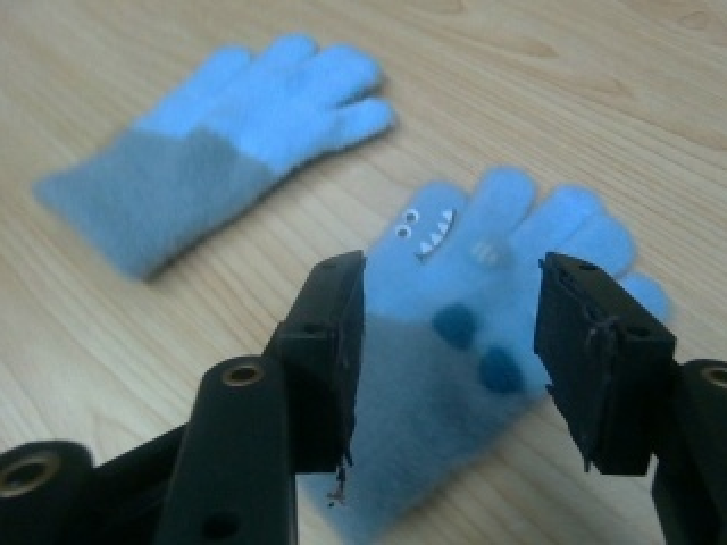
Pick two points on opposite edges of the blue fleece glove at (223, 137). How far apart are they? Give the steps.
True span ~ 12.5 cm
Edges: (76, 229), (362, 52)
Span in the image = sqrt((362 - 76)**2 + (229 - 52)**2) = 336 px
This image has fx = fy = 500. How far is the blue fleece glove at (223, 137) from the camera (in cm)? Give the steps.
Distance = focal length * true span / span in the image = 500 * 12.5 / 336 = 18.6 cm
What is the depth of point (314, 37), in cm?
22.8
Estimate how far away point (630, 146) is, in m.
0.192
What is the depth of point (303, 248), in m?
0.177
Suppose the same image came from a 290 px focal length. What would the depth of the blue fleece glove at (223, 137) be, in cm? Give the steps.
Distance = focal length * true span / span in the image = 290 * 12.5 / 336 = 10.8 cm
